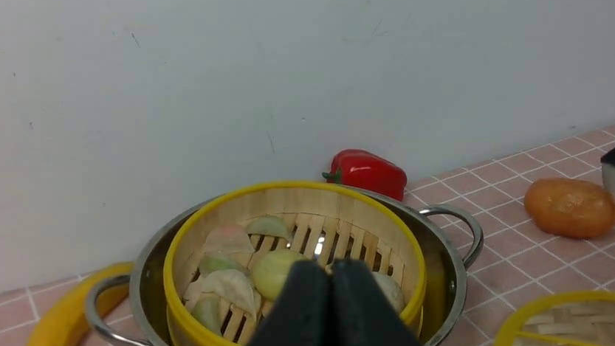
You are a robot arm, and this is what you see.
How much farther off is the pot located at 449,262 than pixel 285,324? Measure in cm. Return JSON.
Answer: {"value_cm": 48.8}
What distance separates pixel 32,192 from the camera? Measure in cm. Return JSON.
Answer: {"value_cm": 61.1}
distance camera pixel 444,153
Measure in cm. Return JSON.
Answer: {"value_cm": 83.5}
pixel 607,165 vs pixel 23,333, which is further away
Return JSON.
Answer: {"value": "pixel 23,333"}
Pixel 607,165 from the pot located at 449,262, distance? Measure in cm. Return JSON.
Answer: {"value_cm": 16.1}
From the viewpoint of this shot, is pixel 537,47 under 60 centimetres away? Return JSON.
Answer: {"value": false}
Tell me the distance from the camera to pixel 38,224. Measure in cm. Return JSON.
Answer: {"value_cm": 63.0}
Estimate the distance that separates pixel 444,153 and pixel 285,324. Measure in cm. Return JSON.
Answer: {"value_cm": 76.5}
